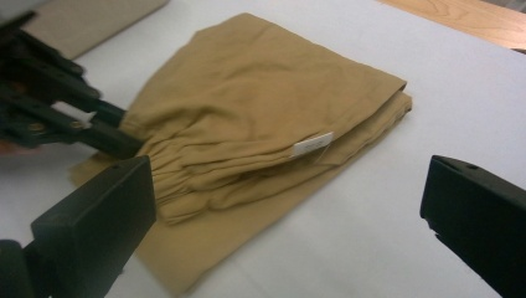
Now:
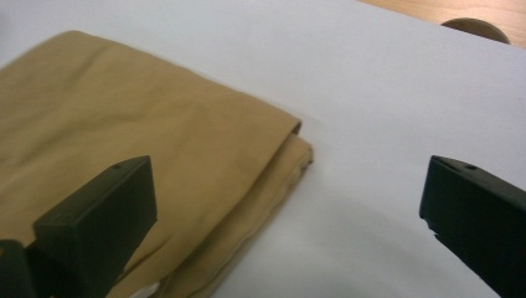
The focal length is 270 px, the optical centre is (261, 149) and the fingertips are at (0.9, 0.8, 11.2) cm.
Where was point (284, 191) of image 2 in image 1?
[393, 121]
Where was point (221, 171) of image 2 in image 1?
[355, 101]
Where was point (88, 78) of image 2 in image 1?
[261, 41]
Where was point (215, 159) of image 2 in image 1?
[350, 95]
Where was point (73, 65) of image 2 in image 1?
[253, 31]
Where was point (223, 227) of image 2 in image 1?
[356, 131]
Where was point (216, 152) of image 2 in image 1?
[350, 92]
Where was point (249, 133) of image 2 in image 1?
[373, 84]
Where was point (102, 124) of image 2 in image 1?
[270, 68]
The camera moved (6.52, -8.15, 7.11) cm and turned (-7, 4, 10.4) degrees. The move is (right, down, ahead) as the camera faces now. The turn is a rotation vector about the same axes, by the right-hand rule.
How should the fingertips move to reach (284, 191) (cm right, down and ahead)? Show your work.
Match in image 1: (393, 121)
Lens distortion: small
Without the rotation = (393, 121) rotated by (7, -4, -10.4) degrees = (363, 67)
Disparity in y = 67 - 191 = -124 px
Pixels from centre = 67 - 149 = -82 px
Depth = (focal length * move down - pixels from centre * move ahead) / disparity = (270 * (-8.15) - (-82) * 7.11) / (-124) = (-2200.5 - (-583.02)) / (-124) = -1617.48 / (-124) = 13.0 cm
Right of the camera = (x - centre x) * depth / focal length = (284 - 261) * 13.0 / 270 = 1.1 cm
Down from the camera = (y - centre y) * depth / focal length = (191 - 149) * 13.0 / 270 = 2.0 cm
From the fingertips = (right, down, depth) - fingertips = (1.1, 2.0, 13.0) - (0.9, 0.8, 11.2) = (0.2, 1.2, 1.8) cm
Would the fingertips close on that exact spot? maybe
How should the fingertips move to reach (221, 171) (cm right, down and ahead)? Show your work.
Match in image 1: (355, 101)
Lens distortion: small
Without the rotation = (355, 101) rotated by (7, -4, -10.4) degrees = (324, 53)
Disparity in y = 53 - 171 = -118 px
Pixels from centre = 53 - 149 = -96 px
Depth = (focal length * move down - pixels from centre * move ahead) / disparity = (270 * (-8.15) - (-96) * 7.11) / (-118) = (-2200.5 - (-682.56)) / (-118) = -1517.94 / (-118) = 12.9 cm
Right of the camera = (x - centre x) * depth / focal length = (221 - 261) * 12.9 / 270 = -1.9 cm
Down from the camera = (y - centre y) * depth / focal length = (171 - 149) * 12.9 / 270 = 1.1 cm
From the fingertips = (right, down, depth) - fingertips = (-1.9, 1.1, 12.9) - (0.9, 0.8, 11.2) = (-2.8, 0.3, 1.7) cm
Would the fingertips close on that exact spot? no
